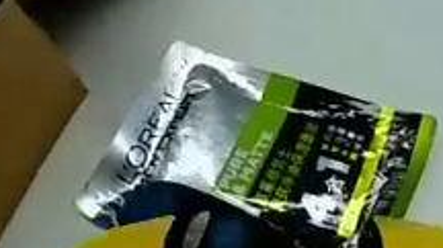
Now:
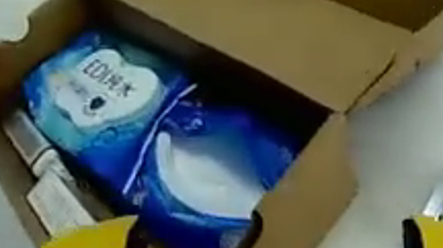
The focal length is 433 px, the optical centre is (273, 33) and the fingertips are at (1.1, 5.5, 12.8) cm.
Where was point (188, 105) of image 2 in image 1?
out of view
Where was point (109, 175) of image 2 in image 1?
out of view
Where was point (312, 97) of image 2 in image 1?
out of view
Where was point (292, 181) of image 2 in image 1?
out of view
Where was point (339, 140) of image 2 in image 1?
[26, 25]
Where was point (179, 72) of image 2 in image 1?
out of view
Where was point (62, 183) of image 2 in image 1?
out of view
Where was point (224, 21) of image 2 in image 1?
out of view
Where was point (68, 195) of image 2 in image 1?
out of view
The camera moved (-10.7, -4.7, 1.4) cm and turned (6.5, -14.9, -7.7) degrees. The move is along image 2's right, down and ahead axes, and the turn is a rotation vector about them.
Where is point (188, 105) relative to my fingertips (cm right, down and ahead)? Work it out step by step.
Match in image 1: out of view, so can't triangulate
Estimated depth: about 27.8 cm
Right of the camera: about -5.6 cm
Down from the camera: about 4.8 cm
From the fingertips = (right, down, depth) - fingertips = (-5.6, 4.8, 27.8) - (1.1, 5.5, 12.8) = (-6.7, -0.7, 15.0) cm
Would the fingertips close on that exact spot? no
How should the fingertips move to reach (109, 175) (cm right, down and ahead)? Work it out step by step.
Match in image 1: out of view, so can't triangulate
Estimated depth: about 25.7 cm
Right of the camera: about -10.6 cm
Down from the camera: about 9.2 cm
From the fingertips = (right, down, depth) - fingertips = (-10.6, 9.2, 25.7) - (1.1, 5.5, 12.8) = (-11.7, 3.7, 12.9) cm
Would the fingertips close on that exact spot? no
